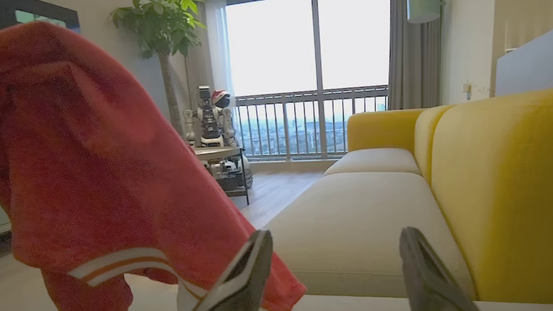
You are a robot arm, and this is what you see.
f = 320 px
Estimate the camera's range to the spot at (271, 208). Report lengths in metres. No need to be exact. ~2.4 m
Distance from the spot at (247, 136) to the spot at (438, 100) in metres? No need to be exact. ~2.2 m
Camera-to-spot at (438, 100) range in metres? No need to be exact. ~3.0 m
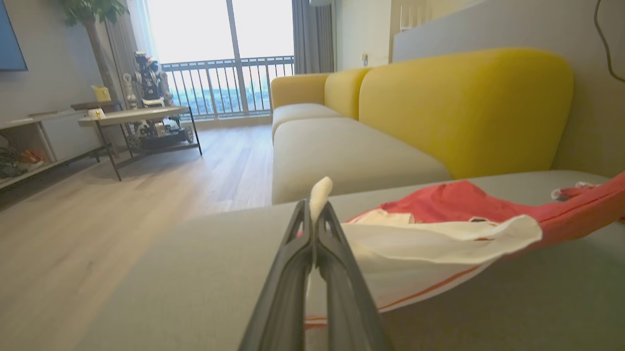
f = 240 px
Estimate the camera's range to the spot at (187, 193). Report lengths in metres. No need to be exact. ~1.5 m
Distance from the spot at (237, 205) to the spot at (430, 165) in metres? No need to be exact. ~1.0 m
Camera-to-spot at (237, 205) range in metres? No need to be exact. ~1.3 m
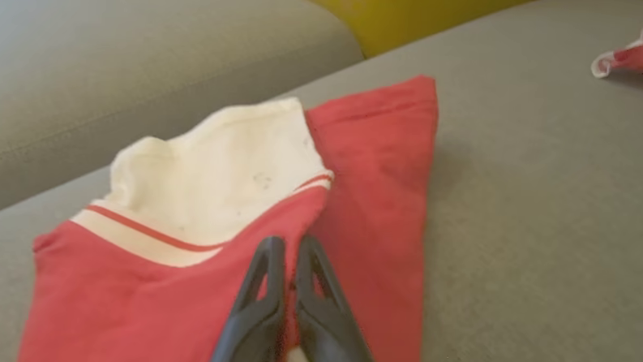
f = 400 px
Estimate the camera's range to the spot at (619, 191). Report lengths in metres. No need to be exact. ~0.2 m
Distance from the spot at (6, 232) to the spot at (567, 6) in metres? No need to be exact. ~0.6 m
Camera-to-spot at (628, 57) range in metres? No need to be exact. ~0.3 m
